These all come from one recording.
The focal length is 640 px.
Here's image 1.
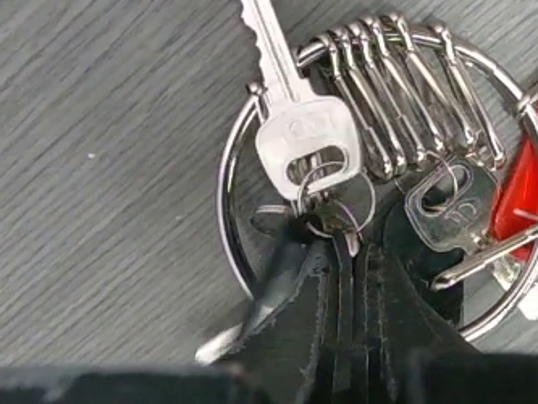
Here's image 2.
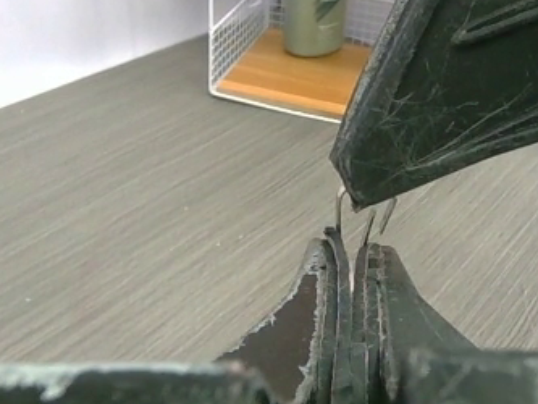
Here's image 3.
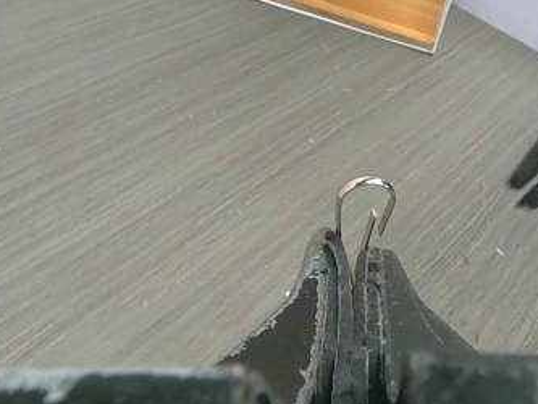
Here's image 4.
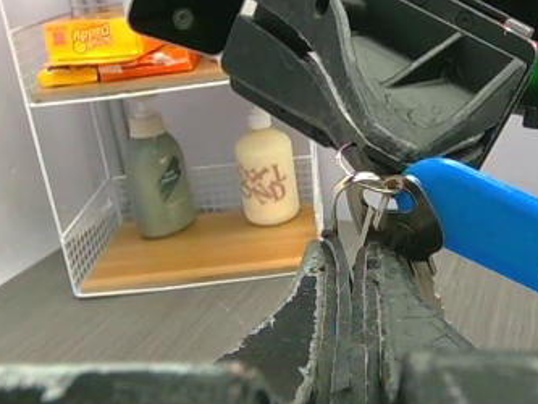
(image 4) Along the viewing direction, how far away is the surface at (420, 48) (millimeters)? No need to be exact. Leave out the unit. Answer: 201
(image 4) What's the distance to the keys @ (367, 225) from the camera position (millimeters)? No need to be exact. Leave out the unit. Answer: 140
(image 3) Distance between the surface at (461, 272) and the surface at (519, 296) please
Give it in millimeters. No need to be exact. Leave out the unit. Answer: 49
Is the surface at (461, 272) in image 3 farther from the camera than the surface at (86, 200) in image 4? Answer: No
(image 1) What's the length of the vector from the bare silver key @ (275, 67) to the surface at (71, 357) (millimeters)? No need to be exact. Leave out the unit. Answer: 96
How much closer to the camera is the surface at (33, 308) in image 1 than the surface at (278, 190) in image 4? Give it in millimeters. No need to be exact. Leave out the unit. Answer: 699
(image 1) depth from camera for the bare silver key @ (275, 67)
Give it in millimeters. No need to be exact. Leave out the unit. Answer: 146
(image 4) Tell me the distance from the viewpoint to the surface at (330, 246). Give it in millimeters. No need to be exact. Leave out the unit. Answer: 137
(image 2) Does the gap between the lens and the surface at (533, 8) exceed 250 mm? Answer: No
